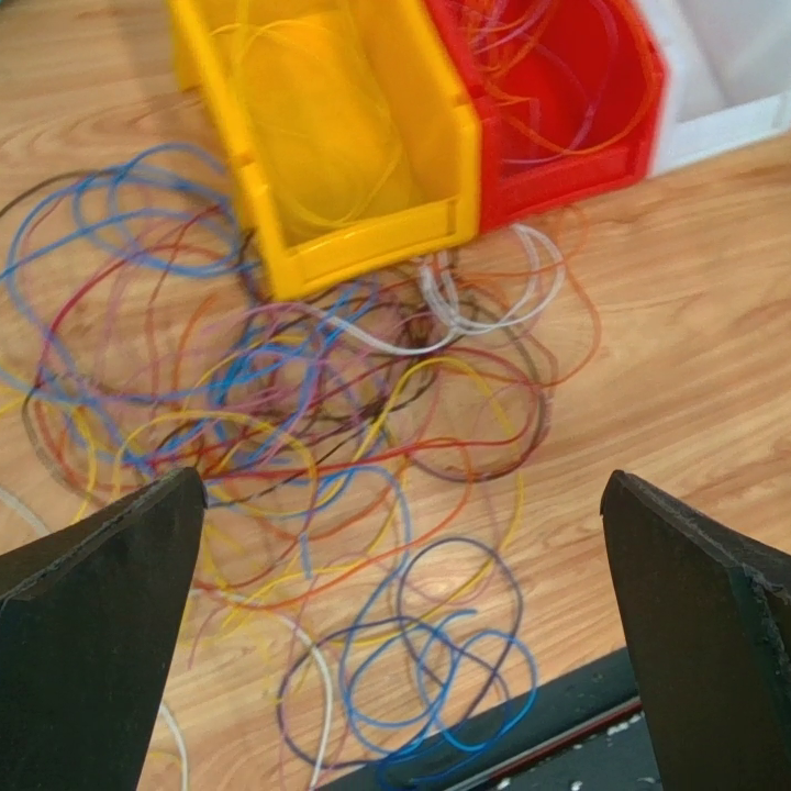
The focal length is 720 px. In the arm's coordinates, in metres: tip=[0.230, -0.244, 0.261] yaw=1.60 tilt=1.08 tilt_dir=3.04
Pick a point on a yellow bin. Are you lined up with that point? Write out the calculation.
Yellow bin: at (325, 75)
Going straight down, the gripper lands at: (295, 520)
Offset right in the picture ≈ 0.006 m
Offset up in the picture ≈ 0.263 m
Picture right, in the arm's axes = (cos(yaw), sin(yaw)) = (cos(1.60), sin(1.60)) = (-0.029, 1.000)
Picture up, in the arm's axes = (-sin(yaw), cos(yaw)) = (-1.000, -0.029)
Move = offset right · picture right + offset up · picture up = 0.006 · (-0.029, 1.000) + 0.263 · (-1.000, -0.029) = (-0.263, -0.002) m
Goal = tip + move = (0.230, -0.244) + (-0.263, -0.002) = (-0.033, -0.246) m
Distance to move = √((-0.263)² + (-0.002)²) = 0.263 m
Lined up (within 0.02 m)? 0.263 ≥ 0.02, so no
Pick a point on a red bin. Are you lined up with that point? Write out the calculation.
Red bin: at (559, 64)
Going straight down, the gripper lands at: (295, 520)
Offset right in the picture ≈ 0.150 m
Offset up in the picture ≈ 0.287 m
Picture right, in the arm's axes = (cos(yaw), sin(yaw)) = (cos(1.60), sin(1.60)) = (-0.029, 1.000)
Picture up, in the arm's axes = (-sin(yaw), cos(yaw)) = (-1.000, -0.029)
Move = offset right · picture right + offset up · picture up = 0.150 · (-0.029, 1.000) + 0.287 · (-1.000, -0.029) = (-0.291, 0.142) m
Goal = tip + move = (0.230, -0.244) + (-0.291, 0.142) = (-0.061, -0.102) m
Distance to move = √((-0.291)² + 0.142²) = 0.324 m
Lined up (within 0.02 m)? 0.324 ≥ 0.02, so no
